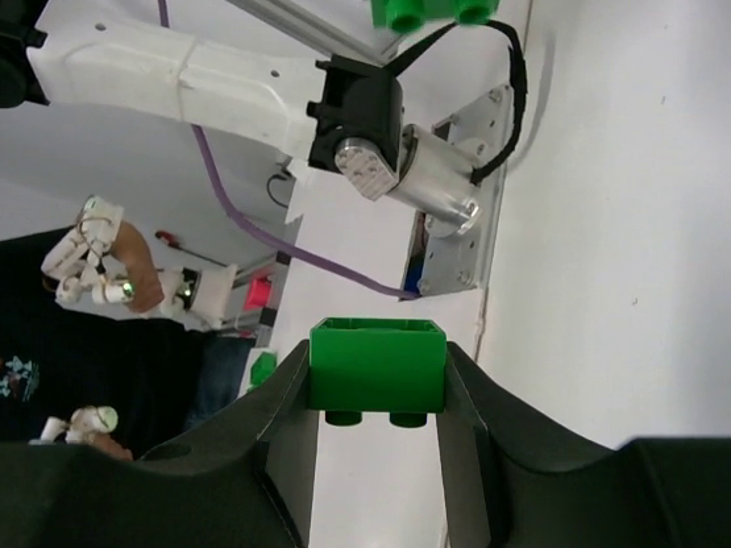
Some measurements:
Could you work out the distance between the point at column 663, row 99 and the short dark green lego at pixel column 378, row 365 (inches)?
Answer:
Best guess: 12.1 in.
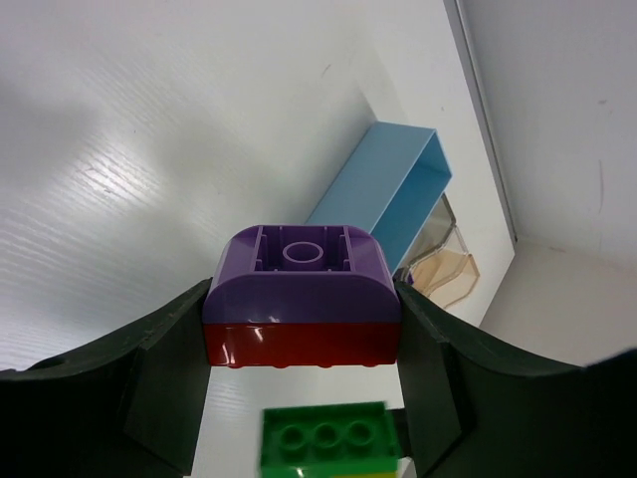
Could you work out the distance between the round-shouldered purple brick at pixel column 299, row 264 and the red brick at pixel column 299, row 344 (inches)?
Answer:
Best guess: 1.0 in.
